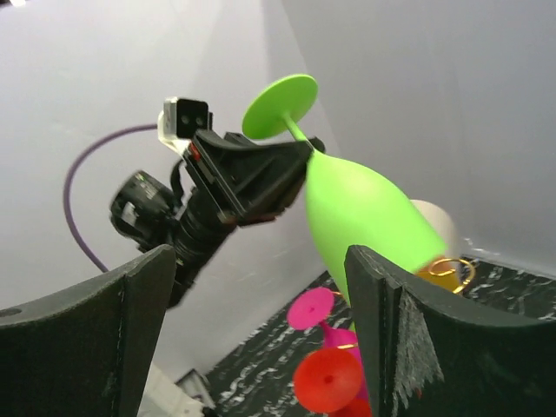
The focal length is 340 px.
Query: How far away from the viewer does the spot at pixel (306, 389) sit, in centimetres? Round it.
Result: 36 cm.
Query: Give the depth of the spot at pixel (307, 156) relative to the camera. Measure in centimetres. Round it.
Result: 27 cm.
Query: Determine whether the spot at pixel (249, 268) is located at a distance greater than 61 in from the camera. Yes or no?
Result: No.
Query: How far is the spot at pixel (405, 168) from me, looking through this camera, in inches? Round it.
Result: 37 in.
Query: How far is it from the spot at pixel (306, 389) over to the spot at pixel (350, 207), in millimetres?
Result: 230 mm.
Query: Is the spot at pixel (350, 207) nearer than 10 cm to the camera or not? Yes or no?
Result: No.
